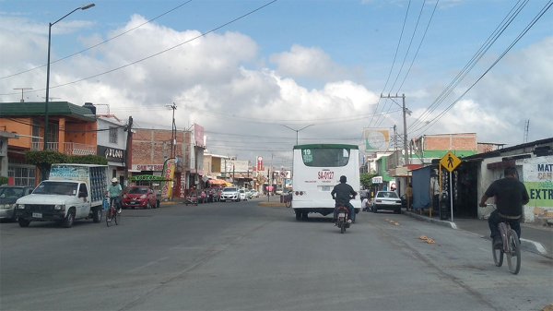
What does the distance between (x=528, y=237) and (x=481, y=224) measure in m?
6.97

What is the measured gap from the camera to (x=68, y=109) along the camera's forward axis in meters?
42.3

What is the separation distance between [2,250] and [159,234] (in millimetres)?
5412

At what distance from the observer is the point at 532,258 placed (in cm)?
1312

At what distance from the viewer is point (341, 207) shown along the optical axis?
18797 millimetres

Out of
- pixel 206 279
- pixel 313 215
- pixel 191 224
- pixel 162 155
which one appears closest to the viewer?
pixel 206 279

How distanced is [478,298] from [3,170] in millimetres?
33485

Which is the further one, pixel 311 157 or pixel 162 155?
pixel 162 155

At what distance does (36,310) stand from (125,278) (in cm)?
241

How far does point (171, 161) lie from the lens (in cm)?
6347

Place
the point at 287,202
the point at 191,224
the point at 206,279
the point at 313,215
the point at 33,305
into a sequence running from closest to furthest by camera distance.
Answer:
the point at 33,305, the point at 206,279, the point at 191,224, the point at 313,215, the point at 287,202

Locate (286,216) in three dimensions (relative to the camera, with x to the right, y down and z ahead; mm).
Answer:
(518, 3254, 30672)

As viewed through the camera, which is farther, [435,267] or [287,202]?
[287,202]

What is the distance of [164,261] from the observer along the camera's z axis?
38.9 ft

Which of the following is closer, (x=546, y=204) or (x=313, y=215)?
(x=546, y=204)

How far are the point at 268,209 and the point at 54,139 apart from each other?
1820 centimetres

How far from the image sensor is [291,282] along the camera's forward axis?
9.30m

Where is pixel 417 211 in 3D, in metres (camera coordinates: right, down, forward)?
(9.31, 3.70, 37.72)

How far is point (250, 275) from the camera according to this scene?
396 inches

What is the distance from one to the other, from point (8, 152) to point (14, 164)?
1.47m

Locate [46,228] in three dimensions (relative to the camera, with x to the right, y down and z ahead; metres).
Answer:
(-8.18, 2.59, 20.41)

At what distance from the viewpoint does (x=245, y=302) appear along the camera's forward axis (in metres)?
7.87

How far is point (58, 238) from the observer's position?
54.6ft
